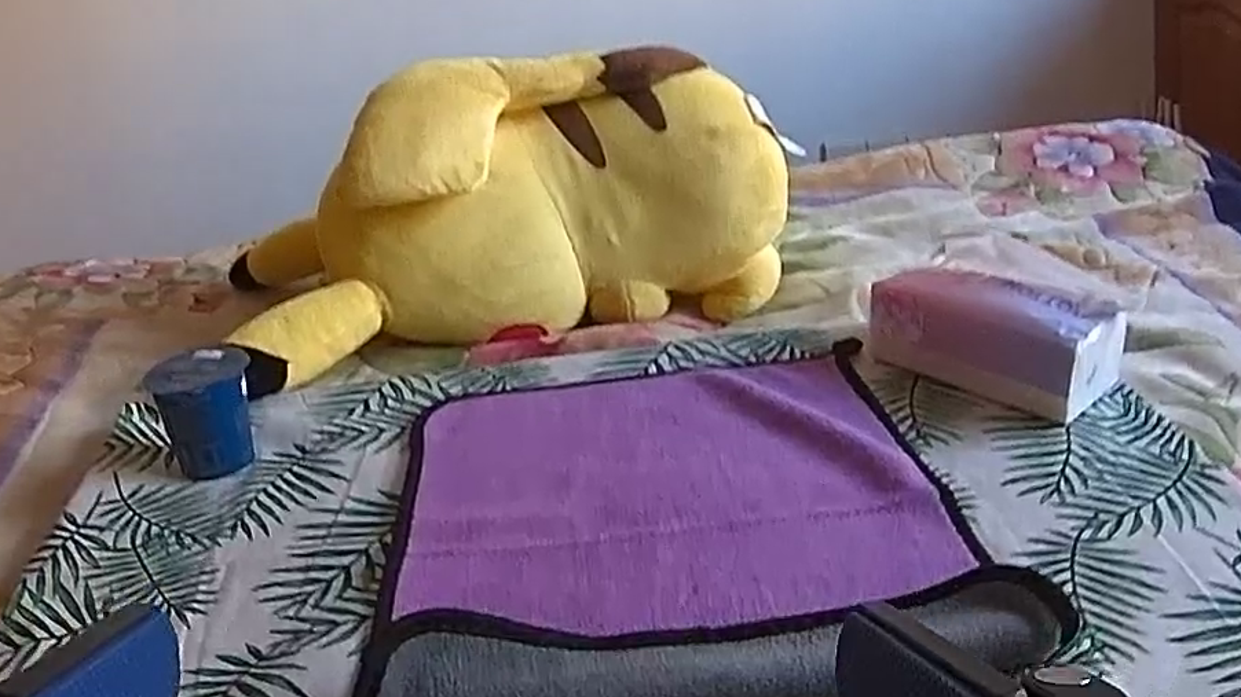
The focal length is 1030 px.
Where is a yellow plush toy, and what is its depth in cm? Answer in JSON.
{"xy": [493, 190], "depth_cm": 76.0}
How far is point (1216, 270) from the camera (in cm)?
76.0
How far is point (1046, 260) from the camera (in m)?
0.573
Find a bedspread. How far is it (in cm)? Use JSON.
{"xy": [1219, 518], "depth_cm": 43.2}
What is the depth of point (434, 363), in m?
0.755
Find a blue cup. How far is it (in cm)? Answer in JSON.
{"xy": [196, 388], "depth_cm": 58.1}
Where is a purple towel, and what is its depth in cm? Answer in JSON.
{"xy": [608, 556], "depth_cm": 48.1}
